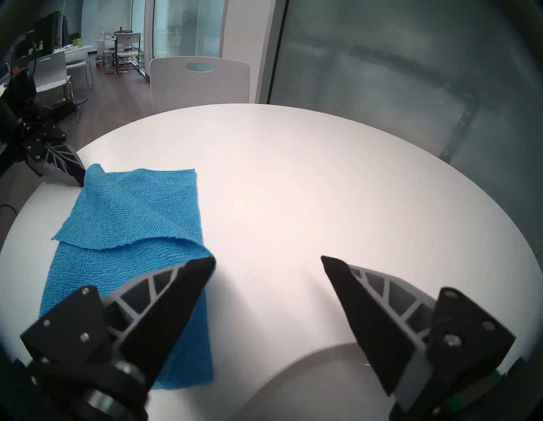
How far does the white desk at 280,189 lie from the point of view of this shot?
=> 279 millimetres
